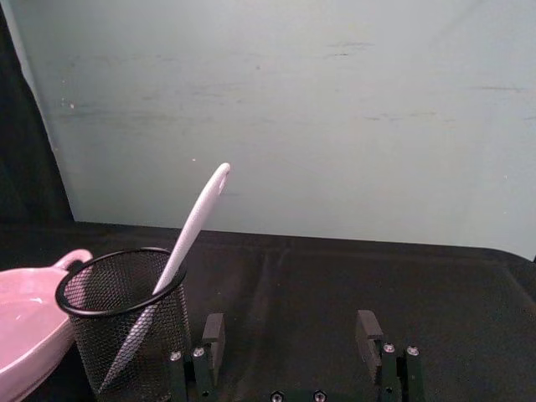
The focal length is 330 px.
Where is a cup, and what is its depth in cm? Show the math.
Position in the image: (93, 335)
Endpoints: (74, 330), (187, 322)
Apparent size = sqrt((187 - 74)**2 + (330 - 322)**2) = 113 px
Physical size ~ 7.9 cm
Depth = focal length * physical size / apparent size = 330 * 7.9 / 113 = 23.1 cm
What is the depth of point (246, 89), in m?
0.748
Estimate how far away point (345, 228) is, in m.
0.826
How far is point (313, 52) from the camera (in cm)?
69.0
